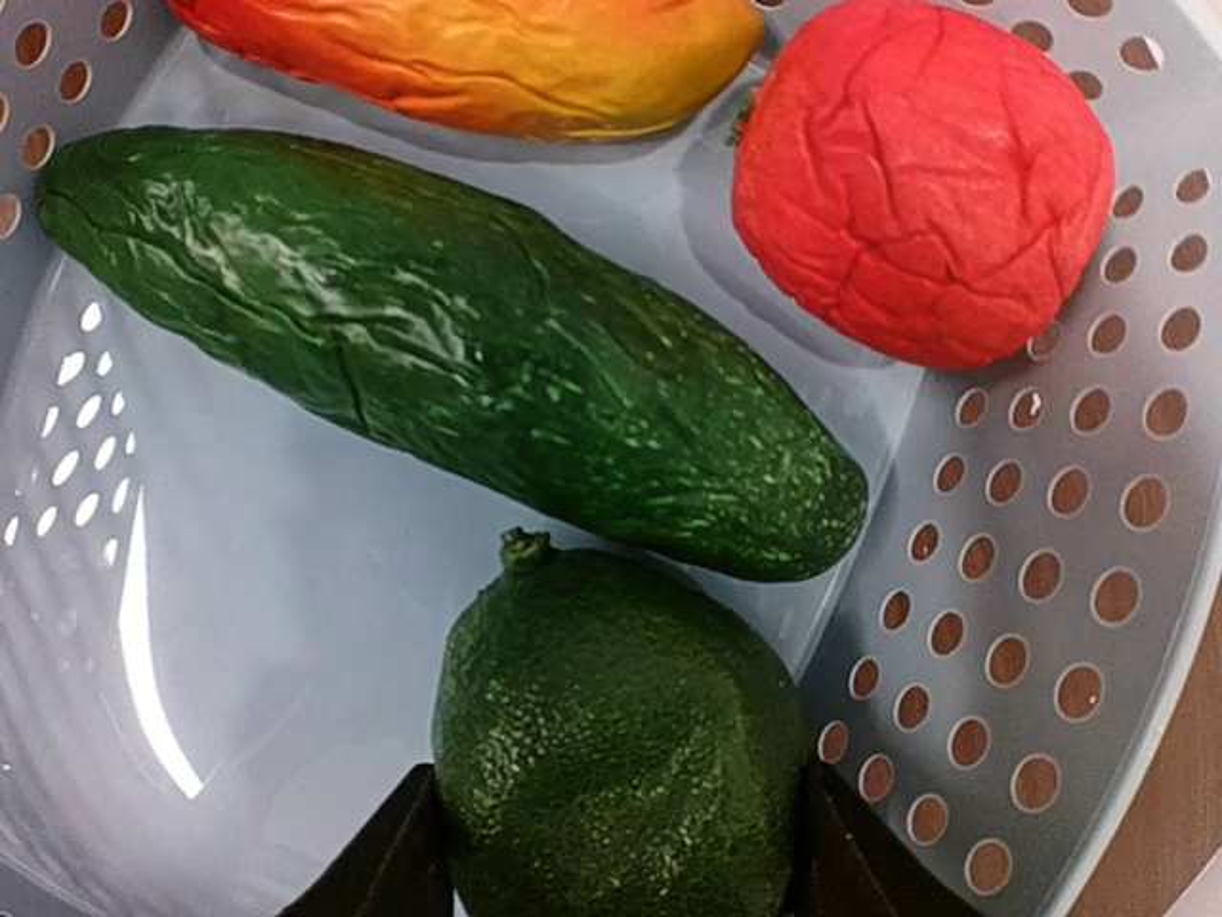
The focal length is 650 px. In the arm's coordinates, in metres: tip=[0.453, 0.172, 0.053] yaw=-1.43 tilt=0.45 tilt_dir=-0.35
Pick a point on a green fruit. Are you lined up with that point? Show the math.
Green fruit: pixel (621, 730)
Spot straight below the gripper: (631, 801)
Gap right in the picture ~ -0.004 m
Gap up in the picture ~ 0.021 m
Picture right, in the arm's axes = (cos(yaw), sin(yaw)) = (cos(-1.43), sin(-1.43)) = (0.140, -0.990)
Picture up, in the arm's axes = (-sin(yaw), cos(yaw)) = (0.990, 0.140)
Move = gap right * picture right + gap up * picture up = -0.004 * (0.140, -0.990) + 0.021 * (0.990, 0.140) = (0.020, 0.007) m
Target = tip + move = (0.453, 0.172) + (0.020, 0.007) = (0.473, 0.179) m
Distance to move = sqrt(0.020**2 + 0.007**2) = 0.021 m
Lined up (within 0.02 m)? 0.021 >= 0.02, so no
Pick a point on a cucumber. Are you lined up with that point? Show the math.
Cucumber: pixel (405, 300)
Spot straight below the gripper: (631, 801)
Gap right in the picture ~ -0.030 m
Gap up in the picture ~ 0.075 m
Picture right, in the arm's axes = (cos(yaw), sin(yaw)) = (cos(-1.43), sin(-1.43)) = (0.140, -0.990)
Picture up, in the arm's axes = (-sin(yaw), cos(yaw)) = (0.990, 0.140)
Move = gap right * picture right + gap up * picture up = -0.030 * (0.140, -0.990) + 0.075 * (0.990, 0.140) = (0.070, 0.040) m
Target = tip + move = (0.453, 0.172) + (0.070, 0.040) = (0.523, 0.212) m
Distance to move = sqrt(0.070**2 + 0.040**2) = 0.081 m
Lined up (within 0.02 m)? 0.081 >= 0.02, so no
